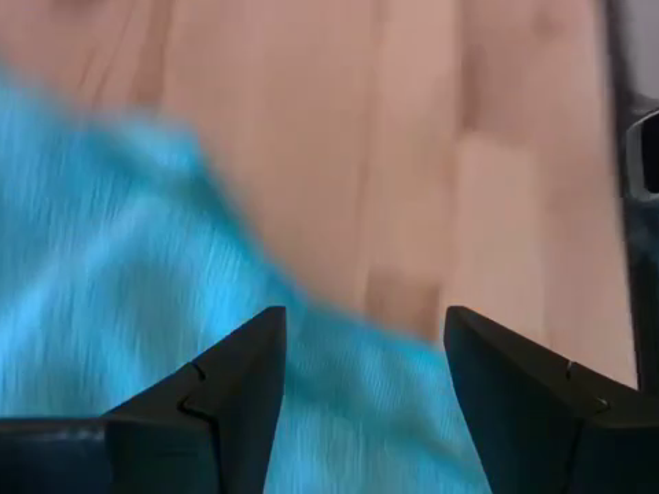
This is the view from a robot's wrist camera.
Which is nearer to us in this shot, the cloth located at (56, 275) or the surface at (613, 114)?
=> the cloth located at (56, 275)
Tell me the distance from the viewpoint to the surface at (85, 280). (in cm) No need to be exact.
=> 13 centimetres
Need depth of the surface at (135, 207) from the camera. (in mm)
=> 142 millimetres
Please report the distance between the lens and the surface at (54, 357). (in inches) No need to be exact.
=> 5 inches
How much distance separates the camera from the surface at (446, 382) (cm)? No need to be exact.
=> 16 centimetres
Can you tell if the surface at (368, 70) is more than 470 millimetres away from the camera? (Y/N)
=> N
